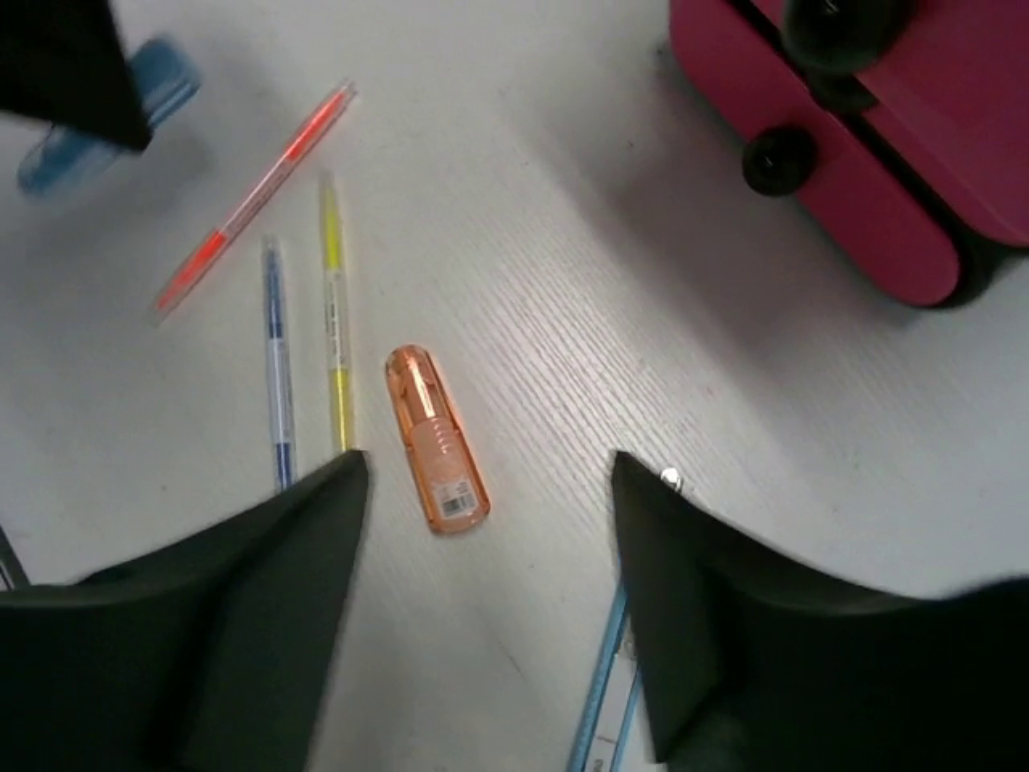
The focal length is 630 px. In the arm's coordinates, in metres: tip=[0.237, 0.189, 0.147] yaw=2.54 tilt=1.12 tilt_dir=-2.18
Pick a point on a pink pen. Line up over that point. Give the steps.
Pink pen: pixel (333, 105)
Spot straight below the gripper: (494, 502)
Gap right in the picture ≈ -0.085 m
Gap up in the picture ≈ 0.194 m
Picture right, in the arm's axes = (cos(yaw), sin(yaw)) = (cos(2.54), sin(2.54)) = (-0.824, 0.566)
Picture up, in the arm's axes = (-sin(yaw), cos(yaw)) = (-0.566, -0.824)
Move = gap right · picture right + gap up · picture up = -0.085 · (-0.824, 0.566) + 0.194 · (-0.566, -0.824) = (-0.040, -0.208) m
Target = tip + move = (0.237, 0.189) + (-0.040, -0.208) = (0.197, -0.019) m
Length of the move = √((-0.040)² + (-0.208)²) = 0.212 m
Lined up before the move (within 0.02 m)? 0.212 ≥ 0.02, so no
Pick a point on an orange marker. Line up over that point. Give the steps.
Orange marker: pixel (455, 502)
Spot straight below the gripper: (494, 502)
Gap right in the picture ≈ -0.017 m
Gap up in the picture ≈ -0.002 m
Picture right, in the arm's axes = (cos(yaw), sin(yaw)) = (cos(2.54), sin(2.54)) = (-0.824, 0.566)
Picture up, in the arm's axes = (-sin(yaw), cos(yaw)) = (-0.566, -0.824)
Move = gap right · picture right + gap up · picture up = -0.017 · (-0.824, 0.566) + (-0.002) · (-0.566, -0.824) = (0.015, -0.008) m
Target = tip + move = (0.237, 0.189) + (0.015, -0.008) = (0.252, 0.181) m
Length of the move = √(0.015² + (-0.008)²) = 0.017 m
Lined up before the move (within 0.02 m)? 0.017 < 0.02, so yes
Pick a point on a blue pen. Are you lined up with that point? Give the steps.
Blue pen: pixel (280, 393)
Spot straight below the gripper: (494, 502)
Gap right in the picture ≈ -0.097 m
Gap up in the picture ≈ 0.046 m
Picture right, in the arm's axes = (cos(yaw), sin(yaw)) = (cos(2.54), sin(2.54)) = (-0.824, 0.566)
Picture up, in the arm's axes = (-sin(yaw), cos(yaw)) = (-0.566, -0.824)
Move = gap right · picture right + gap up · picture up = -0.097 · (-0.824, 0.566) + 0.046 · (-0.566, -0.824) = (0.054, -0.093) m
Target = tip + move = (0.237, 0.189) + (0.054, -0.093) = (0.291, 0.096) m
Length of the move = √(0.054² + (-0.093)²) = 0.108 m
Lined up (within 0.02 m)? 0.108 ≥ 0.02, so no
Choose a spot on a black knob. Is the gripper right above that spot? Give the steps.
Black knob: pixel (780, 156)
Spot straight below the gripper: (494, 502)
Gap right in the picture ≈ 0.120 m
Gap up in the picture ≈ 0.144 m
Picture right, in the arm's axes = (cos(yaw), sin(yaw)) = (cos(2.54), sin(2.54)) = (-0.824, 0.566)
Picture up, in the arm's axes = (-sin(yaw), cos(yaw)) = (-0.566, -0.824)
Move = gap right · picture right + gap up · picture up = 0.120 · (-0.824, 0.566) + 0.144 · (-0.566, -0.824) = (-0.180, -0.051) m
Target = tip + move = (0.237, 0.189) + (-0.180, -0.051) = (0.057, 0.138) m
Length of the move = √((-0.180)² + (-0.051)²) = 0.187 m
Lined up (within 0.02 m)? 0.187 ≥ 0.02, so no
